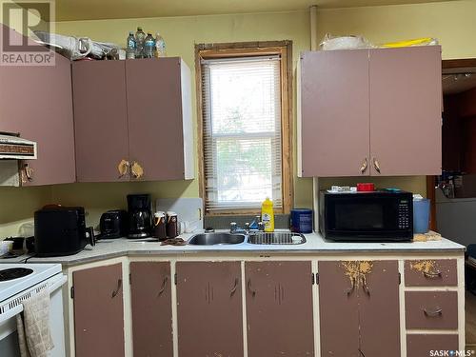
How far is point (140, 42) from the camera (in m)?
2.490
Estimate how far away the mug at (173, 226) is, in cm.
247.7
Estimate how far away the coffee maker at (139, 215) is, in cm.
257.0
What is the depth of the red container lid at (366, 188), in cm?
227.1
